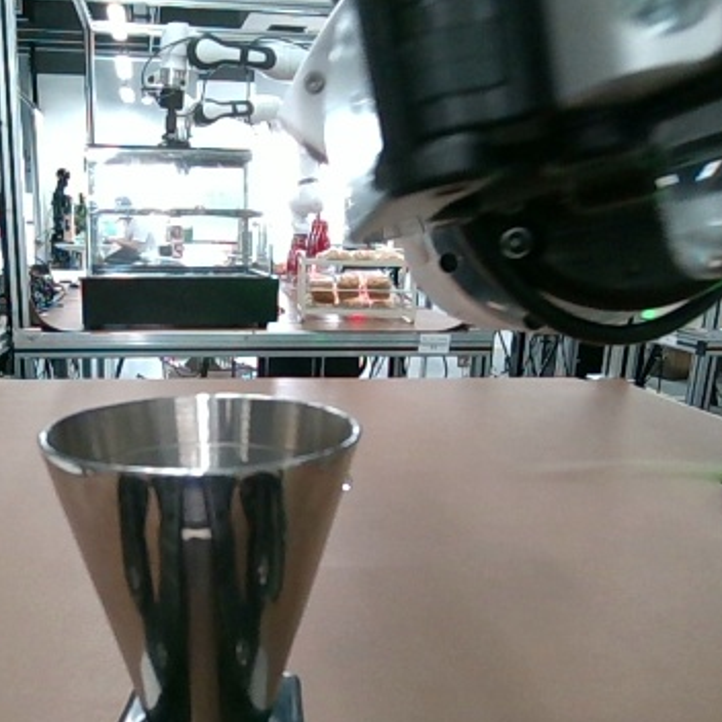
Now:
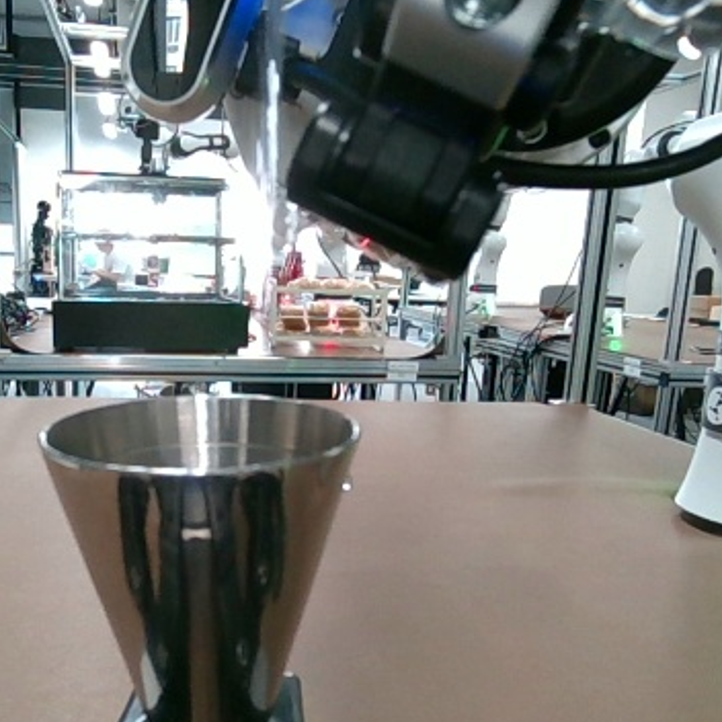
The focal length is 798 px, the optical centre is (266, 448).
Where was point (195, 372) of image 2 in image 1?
[223, 347]
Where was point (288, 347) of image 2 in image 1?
[317, 320]
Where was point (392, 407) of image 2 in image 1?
[423, 384]
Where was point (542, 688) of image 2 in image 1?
[607, 692]
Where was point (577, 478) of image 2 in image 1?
[623, 462]
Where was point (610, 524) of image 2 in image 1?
[660, 511]
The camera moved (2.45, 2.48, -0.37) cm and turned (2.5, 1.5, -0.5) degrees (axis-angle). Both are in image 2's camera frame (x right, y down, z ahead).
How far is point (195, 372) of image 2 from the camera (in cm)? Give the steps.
In image 1: (223, 347)
Lens distortion: small
With the camera's turn undone = (223, 347) rotated by (-2.5, -1.5, 0.5) degrees = (203, 382)
Disparity in y = 382 − 372 = 10 px
Pixels from centre = 382 − 448 = -66 px
Depth = (focal length × move down − pixels from centre × move ahead) / disparity = (798 × 2.48 − (-66) × (-0.37)) / 10 = (1979.04 − 24.42) / 10 = 1954.62 / 10 = 195.5 cm
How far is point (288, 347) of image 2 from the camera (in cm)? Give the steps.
In image 1: (317, 320)
Lens distortion: small
With the camera's turn undone = (317, 320) rotated by (-2.5, -1.5, 0.5) degrees = (297, 356)
Disparity in x = 297 − 288 = 9 px, too small to triangulate
Depth ≈ 215.5 cm
